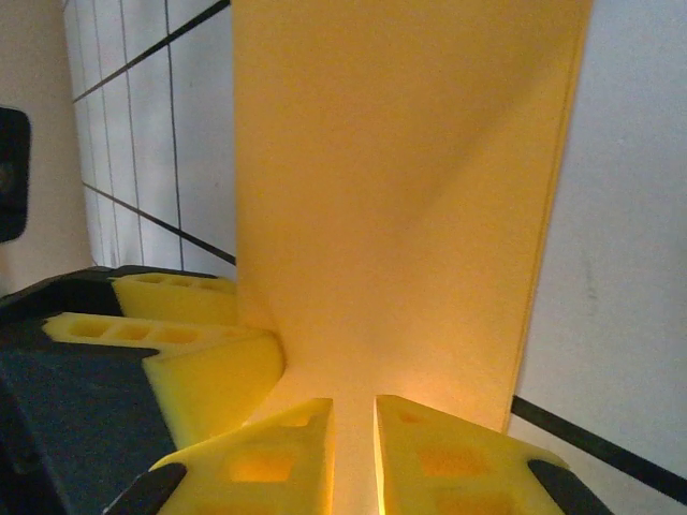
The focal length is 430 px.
Q1. pointing at the paper located at (397,193): required horizontal and vertical move
Answer in a sentence.
A1. Getting the TCP in line with the paper located at (397,193) takes 0.011 m right and 0.042 m up.

Q2. Distance from the jaw tips to the paper located at (397,193) along the approach axis? Answer in a sentence.
A2. Ignoring sideways offset, the paper located at (397,193) is ahead of the fingertips along the gripper's axis by 0.028 m.

